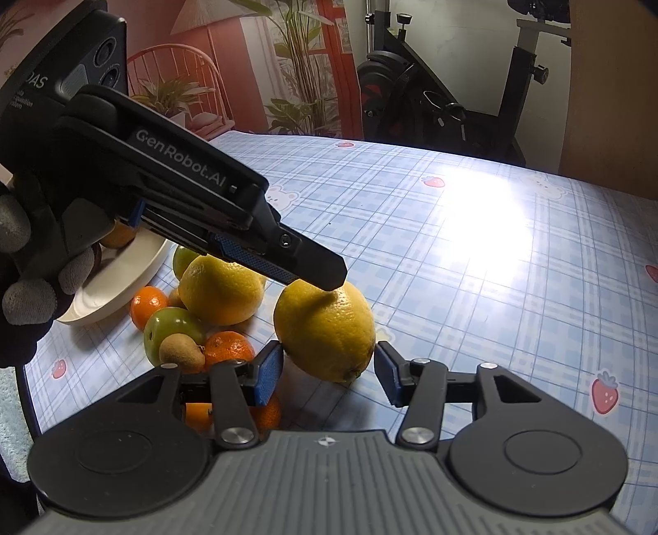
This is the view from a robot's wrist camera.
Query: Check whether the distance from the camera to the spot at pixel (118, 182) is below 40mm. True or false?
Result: False
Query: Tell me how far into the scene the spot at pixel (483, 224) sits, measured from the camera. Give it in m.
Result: 0.258m.
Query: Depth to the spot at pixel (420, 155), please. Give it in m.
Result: It's 0.380m away.
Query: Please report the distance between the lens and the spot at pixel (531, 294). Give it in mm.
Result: Roughly 193mm.
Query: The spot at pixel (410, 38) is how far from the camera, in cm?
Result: That's 103.3cm.
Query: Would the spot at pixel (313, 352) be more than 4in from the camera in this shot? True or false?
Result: True
